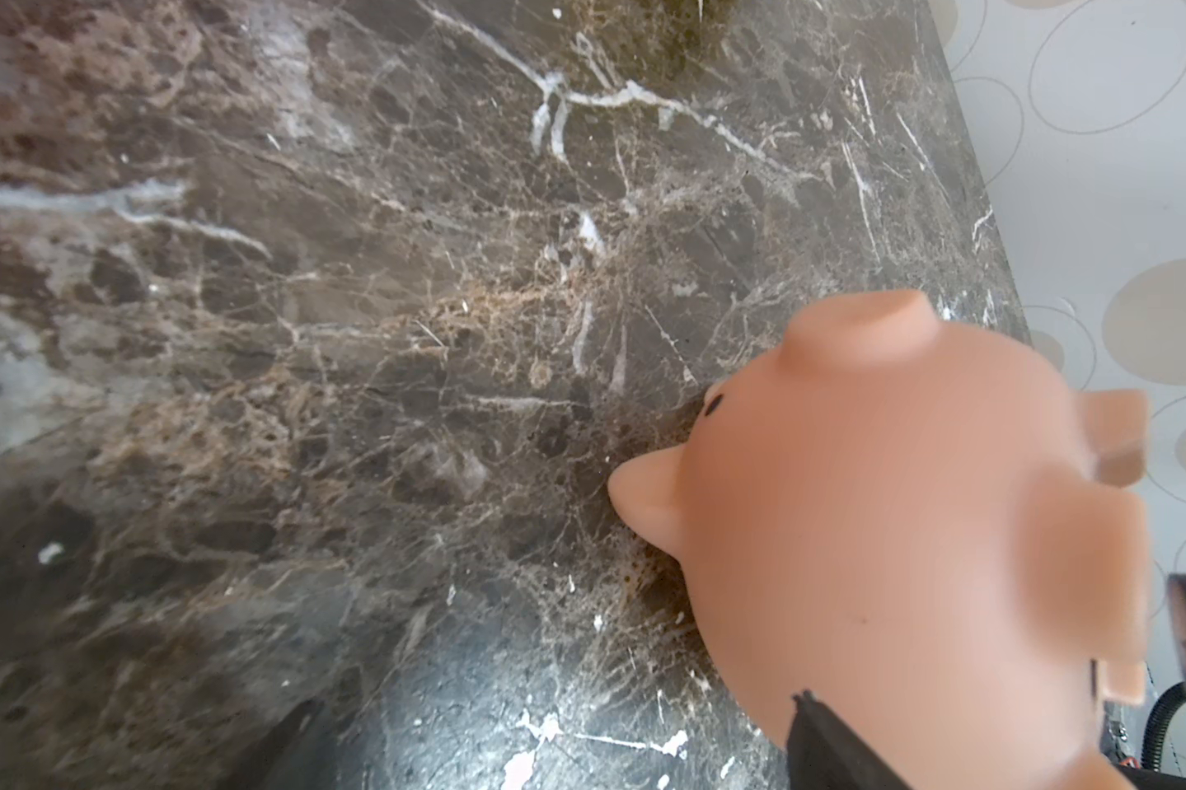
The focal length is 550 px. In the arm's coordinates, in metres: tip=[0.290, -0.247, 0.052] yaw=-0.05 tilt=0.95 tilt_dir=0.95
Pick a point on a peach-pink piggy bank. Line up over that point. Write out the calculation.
Peach-pink piggy bank: at (893, 513)
Going straight down, the gripper lands at: (448, 696)
Gap right in the picture ≈ 0.053 m
Gap up in the picture ≈ 0.035 m
Picture right, in the arm's axes = (cos(yaw), sin(yaw)) = (cos(-0.05), sin(-0.05)) = (0.999, -0.050)
Picture up, in the arm's axes = (-sin(yaw), cos(yaw)) = (0.050, 0.999)
Move = gap right · picture right + gap up · picture up = 0.053 · (0.999, -0.050) + 0.035 · (0.050, 0.999) = (0.055, 0.032) m
New position = tip + move = (0.290, -0.247) + (0.055, 0.032) = (0.345, -0.215) m
Distance to move = √(0.055² + 0.032²) = 0.064 m
Lined up before moving (within 0.02 m)? 0.064 ≥ 0.02, so no
